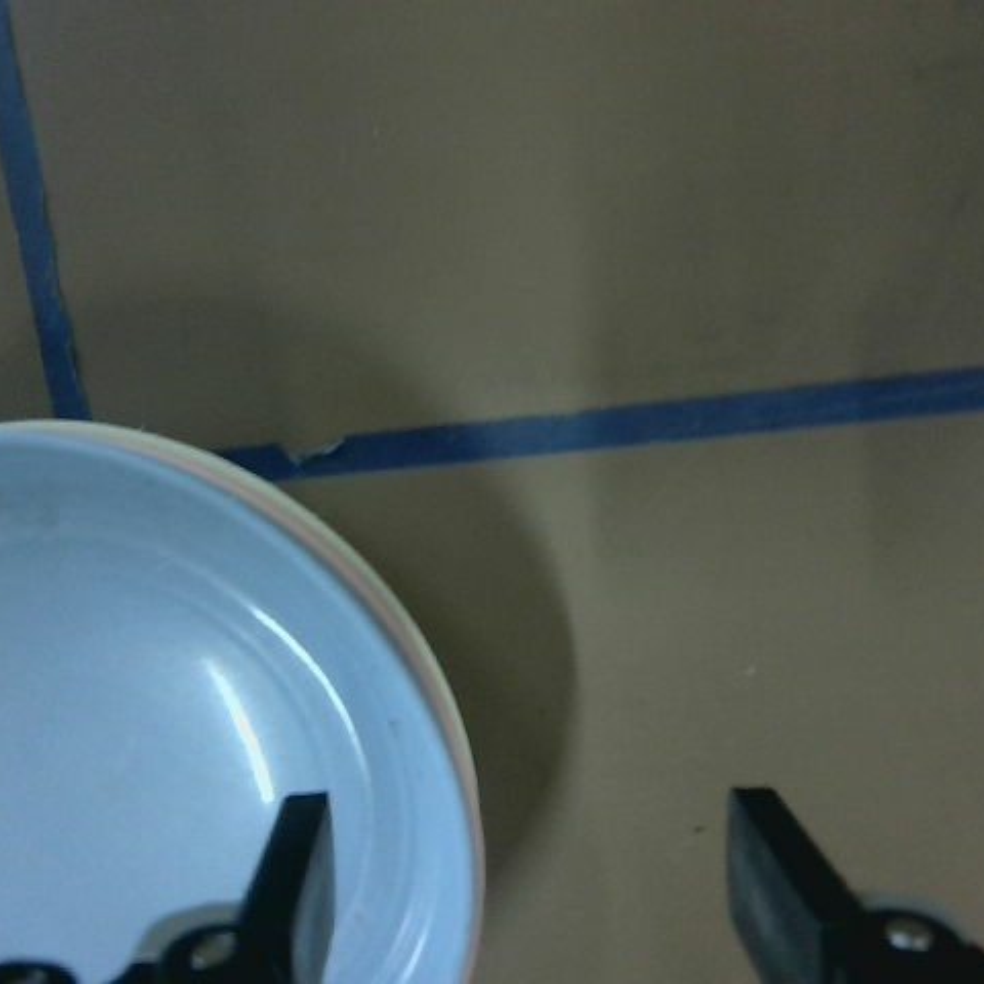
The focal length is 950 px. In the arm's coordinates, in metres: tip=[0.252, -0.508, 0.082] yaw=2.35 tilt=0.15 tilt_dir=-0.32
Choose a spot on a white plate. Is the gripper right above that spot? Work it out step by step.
White plate: at (76, 661)
Where the gripper would land: (547, 655)
Offset right in the picture ≈ -0.126 m
Offset up in the picture ≈ -0.004 m
Picture right, in the arm's axes = (cos(yaw), sin(yaw)) = (cos(2.35), sin(2.35)) = (-0.703, 0.711)
Picture up, in the arm's axes = (-sin(yaw), cos(yaw)) = (-0.711, -0.703)
Move = offset right × picture right + offset up × picture up = -0.126 × (-0.703, 0.711) + (-0.004) × (-0.711, -0.703) = (0.091, -0.087) m
New position = tip + move = (0.252, -0.508) + (0.091, -0.087) = (0.343, -0.595) m
Distance to move = √(0.091² + (-0.087)²) = 0.126 m
Lined up (within 0.02 m)? 0.126 ≥ 0.02, so no
